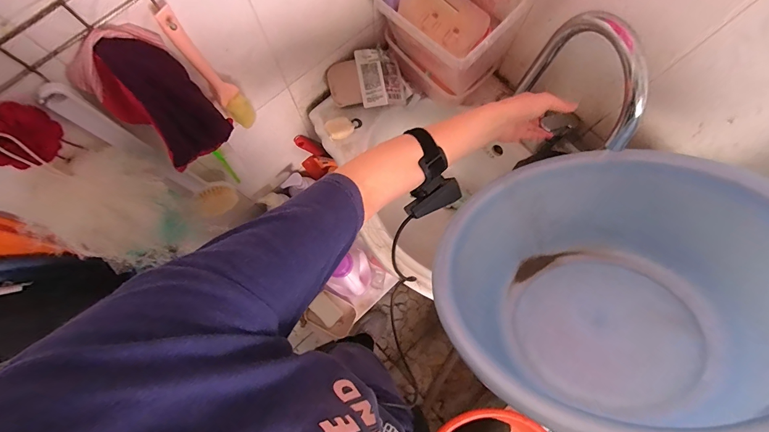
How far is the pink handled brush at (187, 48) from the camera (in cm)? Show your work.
Edge pixels: (152, 7), (252, 126)
Physical span across the line of sight ≈ 19.5 cm
Span in pixels = sqrt((252 - 152)^2 + (126 - 7)^2) = 155 px
Focal length ≈ 350 px
Distance from the camera = focal length * physical span / span in pixels = 350 * 19.5 / 155 = 44.0 cm
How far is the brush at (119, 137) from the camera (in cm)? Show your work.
Edge pixels: (38, 89), (233, 208)
Physical span across the line of sight ≈ 32.9 cm
Span in pixels = sqrt((233 - 38)^2 + (208 - 89)^2) = 228 px
Distance from the camera = focal length * physical span / span in pixels = 350 * 32.9 / 228 = 50.5 cm
